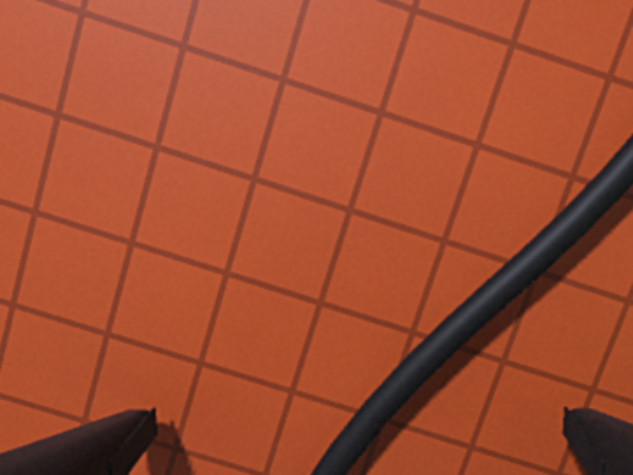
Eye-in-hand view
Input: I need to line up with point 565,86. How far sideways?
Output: right 0.043 m
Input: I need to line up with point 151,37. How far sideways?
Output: left 0.042 m
